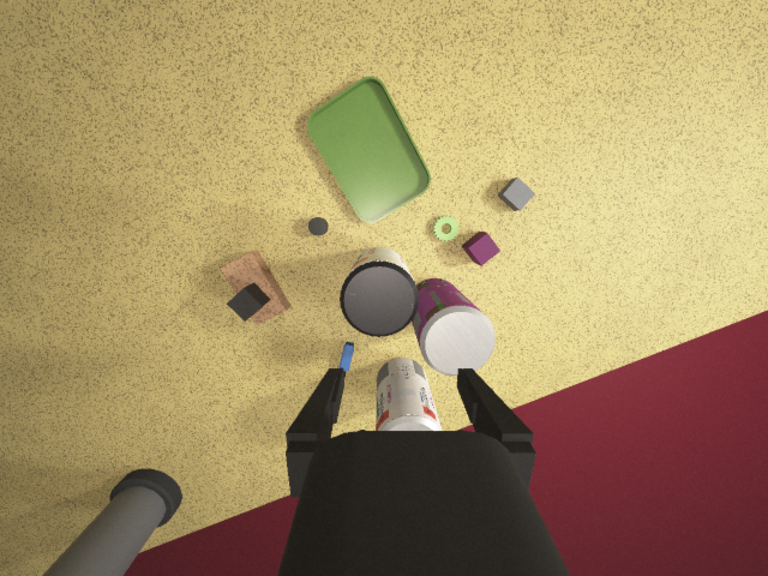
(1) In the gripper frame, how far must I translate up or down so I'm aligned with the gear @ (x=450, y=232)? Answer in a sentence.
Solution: The tool-frame vertical offset from the gripper line to the gear @ (x=450, y=232) comes out to 5.9 centimetres up.
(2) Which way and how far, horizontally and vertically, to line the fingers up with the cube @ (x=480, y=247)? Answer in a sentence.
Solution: Getting the TCP in line with the cube @ (x=480, y=247) takes 9.9 centimetres right and 4.4 centimetres up.
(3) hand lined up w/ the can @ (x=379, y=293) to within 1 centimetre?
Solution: No
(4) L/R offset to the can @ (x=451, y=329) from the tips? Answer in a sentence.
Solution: Relative to the jaws, the side-to-side position of the can @ (x=451, y=329) is 4.8 centimetres right.
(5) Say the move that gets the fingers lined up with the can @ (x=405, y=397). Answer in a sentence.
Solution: Pointing the fingers straight at the can @ (x=405, y=397) calls for a shift of 1.2 centimetres right and 9.7 centimetres down.
